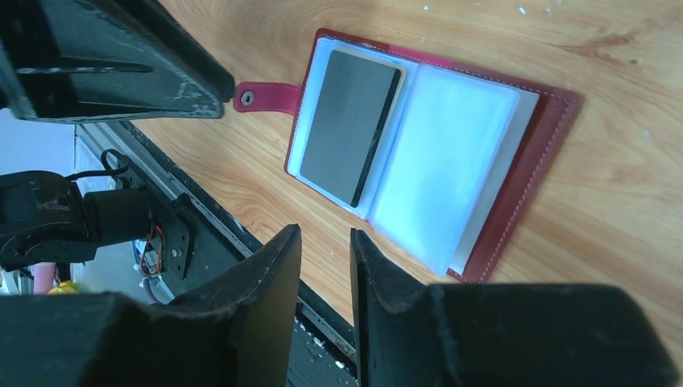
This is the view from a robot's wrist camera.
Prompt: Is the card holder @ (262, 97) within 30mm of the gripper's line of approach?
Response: nope

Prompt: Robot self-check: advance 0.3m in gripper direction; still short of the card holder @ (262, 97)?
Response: nope

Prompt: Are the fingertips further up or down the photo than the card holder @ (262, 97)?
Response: down

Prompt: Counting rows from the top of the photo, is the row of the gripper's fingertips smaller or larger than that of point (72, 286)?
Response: smaller

